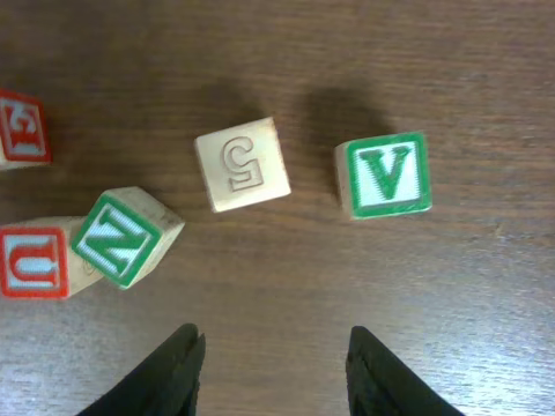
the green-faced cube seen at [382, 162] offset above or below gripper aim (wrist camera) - 28 millimeters up
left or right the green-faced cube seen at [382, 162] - Right
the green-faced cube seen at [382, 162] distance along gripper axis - 63 millimeters
